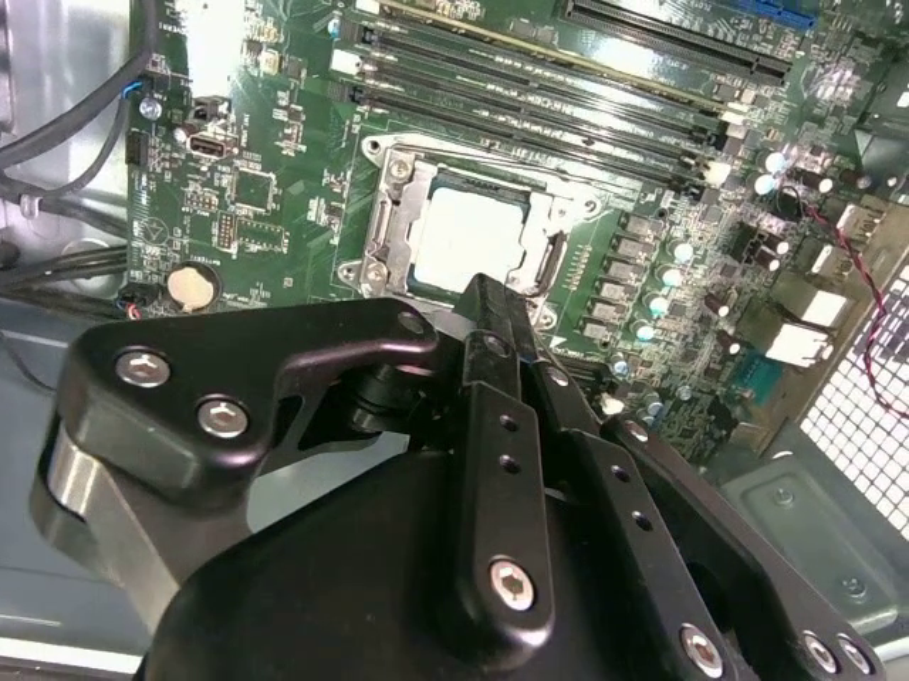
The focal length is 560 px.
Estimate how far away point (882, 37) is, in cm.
21.6
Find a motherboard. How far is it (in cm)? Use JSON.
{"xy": [655, 166], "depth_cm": 23.5}
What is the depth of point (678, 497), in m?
0.10
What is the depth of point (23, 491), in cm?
18.7
